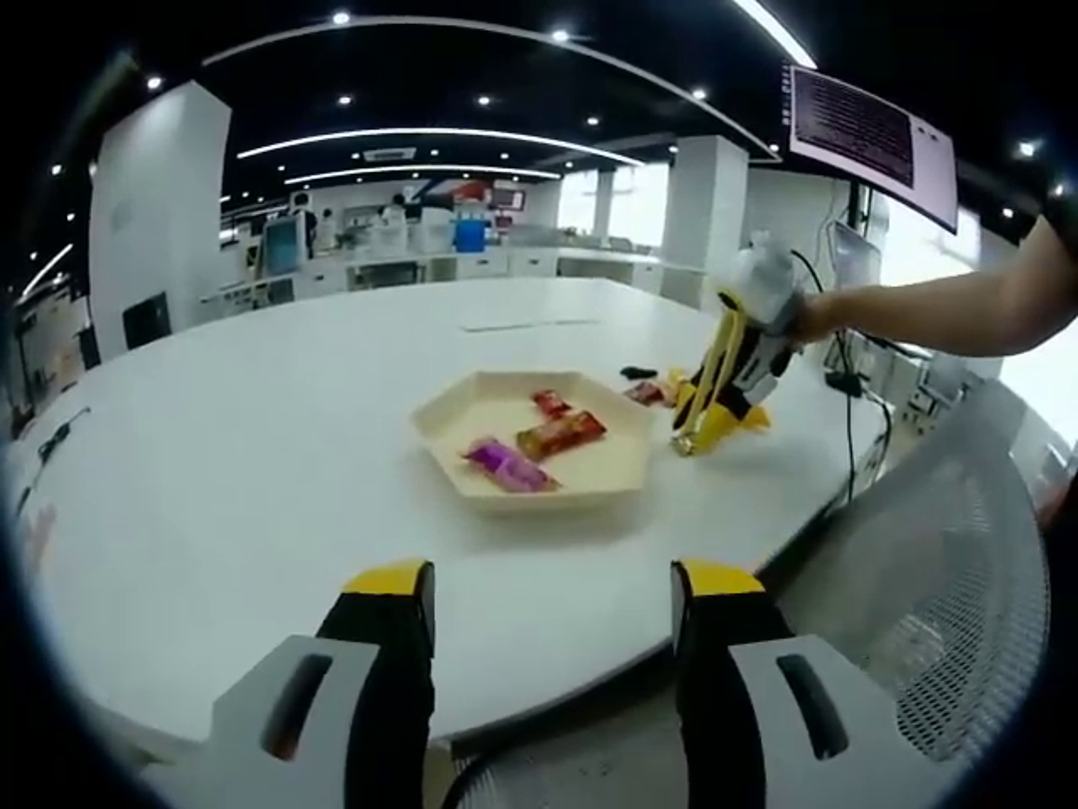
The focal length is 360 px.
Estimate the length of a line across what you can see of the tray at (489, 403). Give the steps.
True span ~ 20.5 cm
Edge pixels: (425, 442), (651, 442)
Span in pixels = 651 - 425 = 226 px
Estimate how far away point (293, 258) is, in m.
1.69
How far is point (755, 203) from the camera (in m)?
3.93
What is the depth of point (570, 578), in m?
0.20
